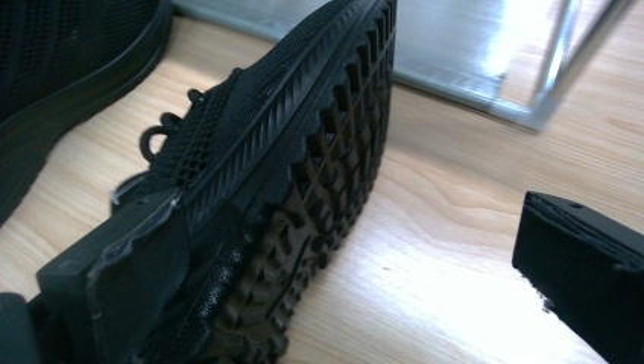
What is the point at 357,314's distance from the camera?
6.59 inches

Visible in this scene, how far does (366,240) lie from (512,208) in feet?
0.287

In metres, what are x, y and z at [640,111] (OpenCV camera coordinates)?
(0.214, -0.047, 0.220)

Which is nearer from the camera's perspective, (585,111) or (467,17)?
(585,111)

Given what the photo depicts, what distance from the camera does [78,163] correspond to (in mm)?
228

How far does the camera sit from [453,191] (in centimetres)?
19.9

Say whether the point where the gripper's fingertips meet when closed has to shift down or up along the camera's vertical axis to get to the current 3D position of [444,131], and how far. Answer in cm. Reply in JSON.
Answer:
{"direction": "up", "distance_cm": 4.1}

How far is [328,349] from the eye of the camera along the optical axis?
0.160 m

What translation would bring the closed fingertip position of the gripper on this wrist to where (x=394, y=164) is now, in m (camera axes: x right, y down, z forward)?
(0.038, -0.017, 0.099)

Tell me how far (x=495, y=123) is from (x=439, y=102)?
0.040 metres

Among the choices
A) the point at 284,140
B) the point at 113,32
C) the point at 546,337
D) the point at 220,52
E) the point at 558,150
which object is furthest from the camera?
the point at 220,52

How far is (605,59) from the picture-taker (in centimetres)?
24.6

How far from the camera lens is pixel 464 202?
0.195 metres

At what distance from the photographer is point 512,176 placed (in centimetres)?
20.2

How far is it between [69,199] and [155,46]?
0.138m

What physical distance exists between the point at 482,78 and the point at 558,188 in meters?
0.097

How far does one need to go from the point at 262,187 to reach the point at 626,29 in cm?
33.2

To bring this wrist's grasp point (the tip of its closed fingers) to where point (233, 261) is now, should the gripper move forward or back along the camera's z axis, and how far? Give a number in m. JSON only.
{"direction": "back", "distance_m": 0.026}

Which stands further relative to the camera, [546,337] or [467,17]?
[467,17]

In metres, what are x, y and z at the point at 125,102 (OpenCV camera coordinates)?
(-0.153, -0.062, 0.256)

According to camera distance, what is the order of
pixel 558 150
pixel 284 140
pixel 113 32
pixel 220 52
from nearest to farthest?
pixel 284 140
pixel 558 150
pixel 113 32
pixel 220 52

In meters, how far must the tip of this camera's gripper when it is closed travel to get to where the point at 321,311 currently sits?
0.083

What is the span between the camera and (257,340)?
0.380 feet

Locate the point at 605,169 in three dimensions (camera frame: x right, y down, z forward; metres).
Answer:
(0.173, -0.008, 0.200)

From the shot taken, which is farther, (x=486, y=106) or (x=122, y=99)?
(x=122, y=99)

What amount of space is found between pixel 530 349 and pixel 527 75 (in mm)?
189

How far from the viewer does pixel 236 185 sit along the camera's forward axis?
0.290 feet
